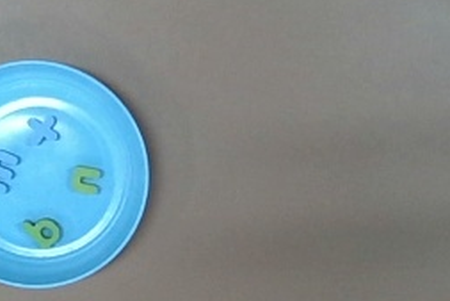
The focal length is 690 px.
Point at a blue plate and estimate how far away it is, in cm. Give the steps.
Position in the image: (34, 154)
Endpoints: (34, 61), (34, 287)
Size in pixels = 287 - 61 = 226 px
Physical size ~ 19.9 cm
Distance from the camera = focal length * physical size / size in pixels = 690 * 19.9 / 226 = 60.8 cm
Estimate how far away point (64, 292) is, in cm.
63.7
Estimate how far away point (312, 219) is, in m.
0.631
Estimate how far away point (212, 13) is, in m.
0.609
